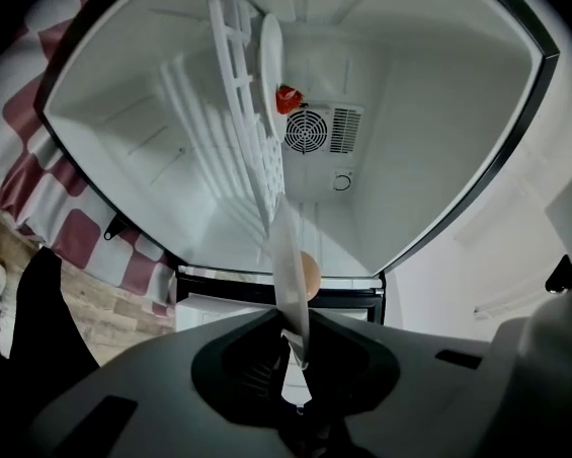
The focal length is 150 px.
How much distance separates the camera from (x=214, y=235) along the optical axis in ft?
1.137

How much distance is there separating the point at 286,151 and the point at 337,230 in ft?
0.650

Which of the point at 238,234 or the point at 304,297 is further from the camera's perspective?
the point at 238,234

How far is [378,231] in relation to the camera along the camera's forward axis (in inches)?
9.49

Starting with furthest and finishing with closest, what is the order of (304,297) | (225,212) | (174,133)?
1. (225,212)
2. (174,133)
3. (304,297)

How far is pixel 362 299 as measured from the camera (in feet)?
0.809

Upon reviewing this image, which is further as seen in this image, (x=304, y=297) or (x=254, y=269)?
(x=254, y=269)

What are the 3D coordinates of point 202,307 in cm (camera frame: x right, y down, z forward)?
(-15.0, 13.8, 23.6)

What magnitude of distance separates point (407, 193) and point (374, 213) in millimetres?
94

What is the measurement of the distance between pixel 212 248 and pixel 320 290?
0.821ft

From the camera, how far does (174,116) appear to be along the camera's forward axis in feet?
0.714

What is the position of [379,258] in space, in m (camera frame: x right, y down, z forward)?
(0.162, 0.051, 0.236)

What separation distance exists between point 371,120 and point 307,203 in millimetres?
226

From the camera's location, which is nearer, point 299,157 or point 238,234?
point 299,157

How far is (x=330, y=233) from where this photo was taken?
0.324m

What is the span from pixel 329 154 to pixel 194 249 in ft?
1.175

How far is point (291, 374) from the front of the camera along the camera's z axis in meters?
0.235

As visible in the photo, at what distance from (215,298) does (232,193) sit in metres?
0.267

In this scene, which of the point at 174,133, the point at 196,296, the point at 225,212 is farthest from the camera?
the point at 225,212

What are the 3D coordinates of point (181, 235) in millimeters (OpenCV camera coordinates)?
(-216, 11, 285)

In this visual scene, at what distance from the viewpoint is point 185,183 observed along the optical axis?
28.8cm

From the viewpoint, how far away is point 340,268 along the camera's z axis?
0.927 ft

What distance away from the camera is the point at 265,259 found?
0.304m
